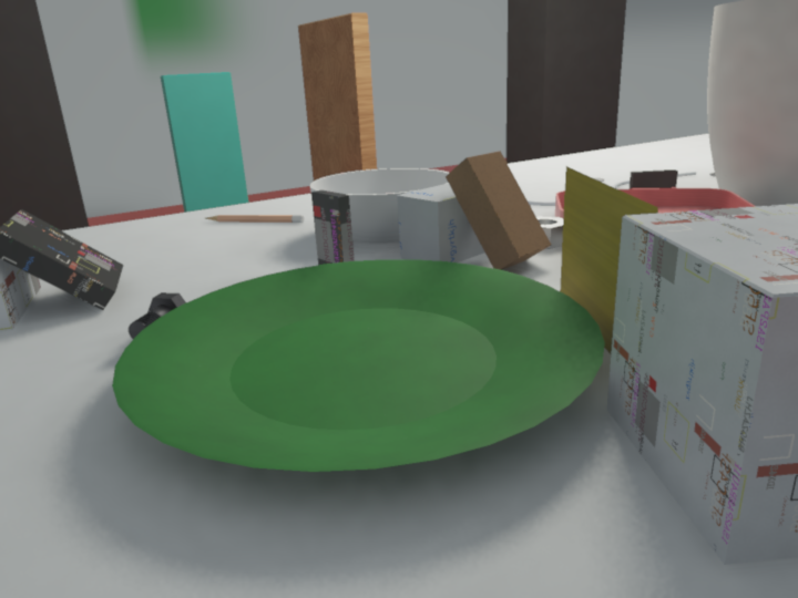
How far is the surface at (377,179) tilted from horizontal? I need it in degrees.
83 deg.
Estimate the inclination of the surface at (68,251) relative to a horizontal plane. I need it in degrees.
41 deg.
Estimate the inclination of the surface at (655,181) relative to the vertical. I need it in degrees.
0 deg.
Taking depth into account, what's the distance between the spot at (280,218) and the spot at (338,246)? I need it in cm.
22.3 cm.
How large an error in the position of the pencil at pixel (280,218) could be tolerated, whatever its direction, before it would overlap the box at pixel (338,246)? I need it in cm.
17.3 cm.
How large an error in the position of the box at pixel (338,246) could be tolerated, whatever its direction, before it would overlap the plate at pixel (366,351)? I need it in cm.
3.0 cm.
